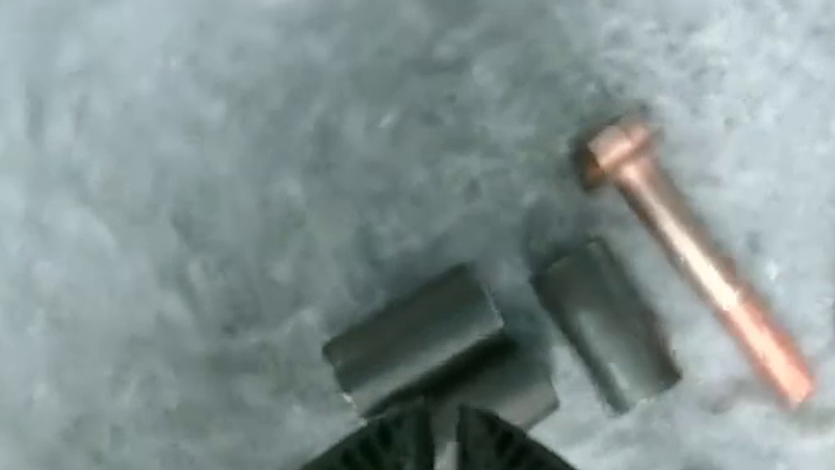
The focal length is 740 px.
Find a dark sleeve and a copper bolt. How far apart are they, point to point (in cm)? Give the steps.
Dark sleeve: pixel (415, 337), depth: about 14.6 cm
Copper bolt: pixel (695, 261), depth: about 16.2 cm
Gap in the image plane: about 6.1 cm
Depth gap = 16.2 - 14.6 = 1.6 cm
Distance = sqrt(gap in the image plane^2 + depth gap^2) = sqrt(6.1^2 + 1.6^2) = 6.3 cm
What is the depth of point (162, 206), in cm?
15.3
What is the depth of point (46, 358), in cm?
15.0
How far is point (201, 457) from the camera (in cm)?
15.4
